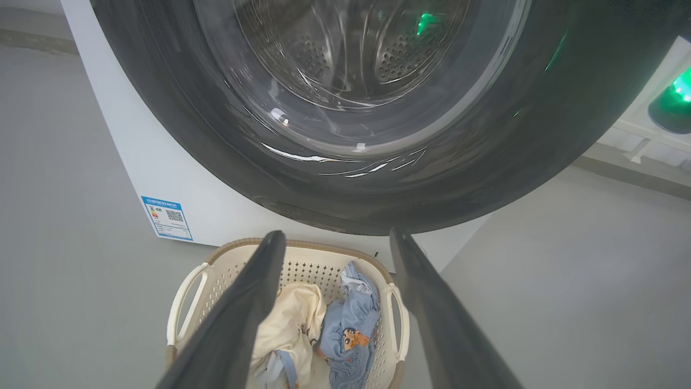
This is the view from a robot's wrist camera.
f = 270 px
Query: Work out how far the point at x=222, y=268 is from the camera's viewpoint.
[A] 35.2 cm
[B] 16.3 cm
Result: A
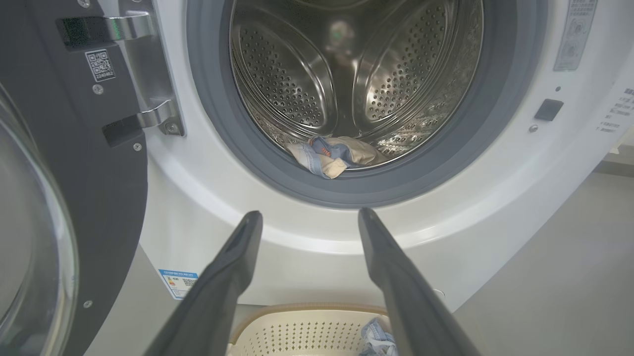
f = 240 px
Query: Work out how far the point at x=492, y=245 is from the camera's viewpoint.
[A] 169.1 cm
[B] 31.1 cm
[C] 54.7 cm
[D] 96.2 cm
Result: B
